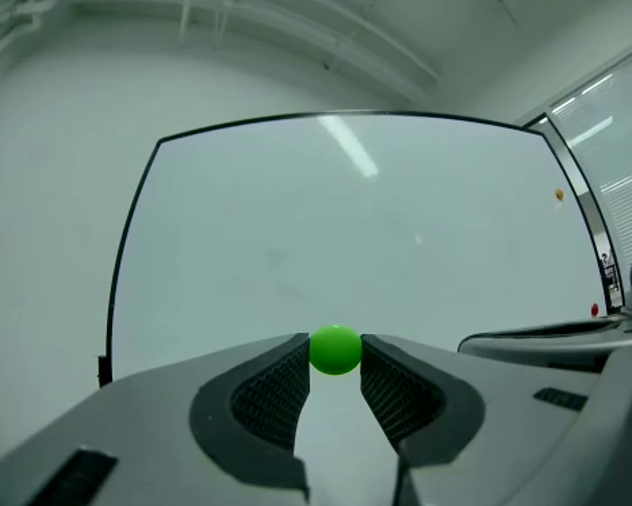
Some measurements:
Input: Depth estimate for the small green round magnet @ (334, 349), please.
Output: That's 11.4 cm.
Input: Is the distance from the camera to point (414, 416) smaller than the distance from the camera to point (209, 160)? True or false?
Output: true
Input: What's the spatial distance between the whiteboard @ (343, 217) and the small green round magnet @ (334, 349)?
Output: Approximately 25.8 cm.
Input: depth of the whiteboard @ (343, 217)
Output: The whiteboard @ (343, 217) sits about 34.0 cm away.
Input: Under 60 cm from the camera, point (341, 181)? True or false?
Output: true
